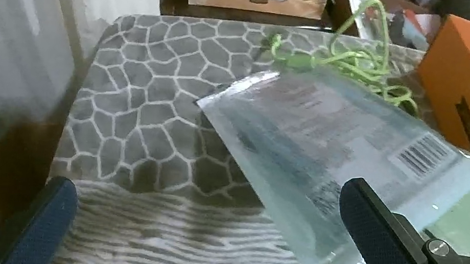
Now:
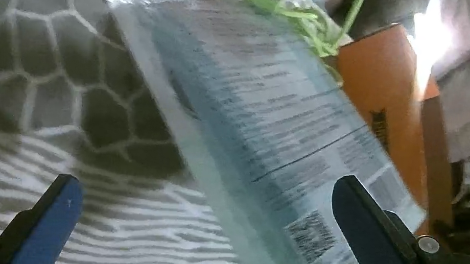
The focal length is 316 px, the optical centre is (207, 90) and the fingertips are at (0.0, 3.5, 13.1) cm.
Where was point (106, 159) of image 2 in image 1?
[213, 199]
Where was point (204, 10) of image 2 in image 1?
[263, 88]
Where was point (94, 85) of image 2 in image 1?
[200, 156]
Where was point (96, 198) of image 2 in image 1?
[209, 224]
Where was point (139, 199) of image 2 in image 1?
[241, 222]
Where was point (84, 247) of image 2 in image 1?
[199, 258]
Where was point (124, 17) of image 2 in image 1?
[209, 111]
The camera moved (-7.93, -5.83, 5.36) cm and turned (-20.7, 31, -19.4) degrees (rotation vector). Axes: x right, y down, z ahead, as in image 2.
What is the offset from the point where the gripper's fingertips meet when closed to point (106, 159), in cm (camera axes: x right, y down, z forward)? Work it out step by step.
Match in image 1: (213, 199)
Lens distortion: small
Corrected for the turn = (213, 199) rotated by (20.7, -31, 19.4) degrees = (9, 51)
Shift in y = 51 - 159 = -108 px
Pixels from centre = 51 - 90 = -39 px
Depth = (focal length * move down - pixels from centre * move ahead) / shift = (316 * (-5.83) - (-39) * 5.36) / (-108) = (-1842.28 - (-209.04)) / (-108) = -1633.24 / (-108) = 15.1 cm
Right of the camera: about -5.1 cm
Down from the camera: about 3.5 cm
From the fingertips = (right, down, depth) - fingertips = (-5.1, 3.5, 15.1) - (0.0, 3.5, 13.1) = (-5.1, 0.0, 2.0) cm
If I closed now, would that point be between the fingertips? no
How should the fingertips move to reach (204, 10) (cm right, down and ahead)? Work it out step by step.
Match in image 1: (263, 88)
Lens distortion: small
Corrected for the turn = (263, 88) rotated by (20.7, -31, 19.4) degrees = (104, -46)
Shift in x = 104 - 204 = -100 px
Pixels from centre = 104 - 207 = -103 px
Depth = (focal length * move right - pixels from centre * move ahead) / shift = (316 * (-7.93) - (-103) * 5.36) / (-100) = (-2505.88 - (-552.08)) / (-100) = -1953.8 / (-100) = 19.5 cm
Right of the camera = (x - centre x) * depth / focal length = (204 - 207) * 19.5 / 316 = -0.2 cm
Down from the camera = (y - centre y) * depth / focal length = (10 - 90) * 19.5 / 316 = -4.9 cm
From the fingertips = (right, down, depth) - fingertips = (-0.2, -4.9, 19.5) - (0.0, 3.5, 13.1) = (-0.2, -8.4, 6.4) cm
If I closed now, would that point be between the fingertips? no
